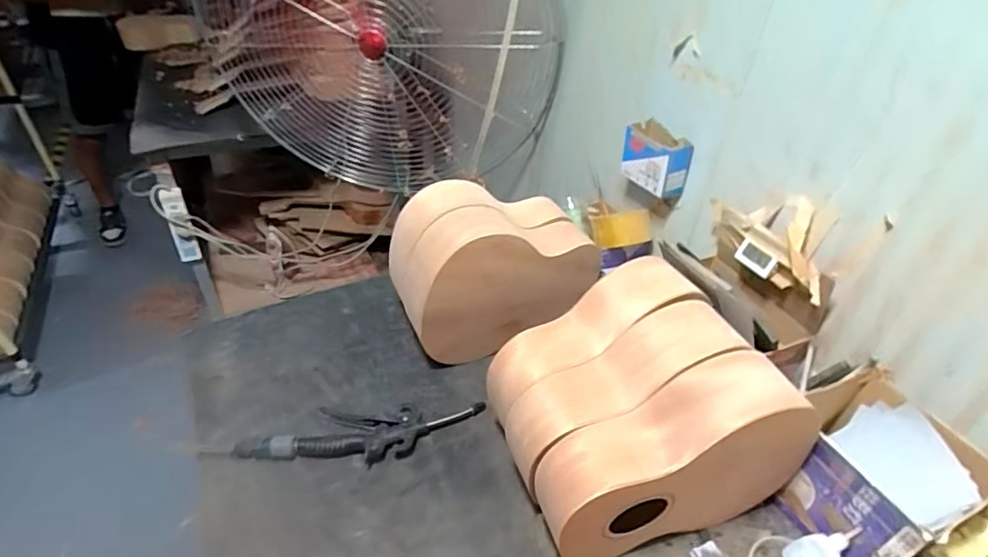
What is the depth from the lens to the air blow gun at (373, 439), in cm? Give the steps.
Edge pixels: (230, 453), (486, 403)
Actual size across the view ≈ 34.8 cm
Apparent size = sqrt((486 - 230)^2 + (453 - 403)^2) = 261 px
Focal length ≈ 530 px
Depth = focal length * actual size / apparent size = 530 * 34.8 / 261 = 70.7 cm
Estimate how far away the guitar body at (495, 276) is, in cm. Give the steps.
Edge pixels: (418, 340), (593, 244)
Actual size across the view ≈ 30.3 cm
Apparent size = sqrt((593 - 418)^2 + (340 - 244)^2) = 200 px
Depth = focal length * actual size / apparent size = 530 * 30.3 / 200 = 80.3 cm
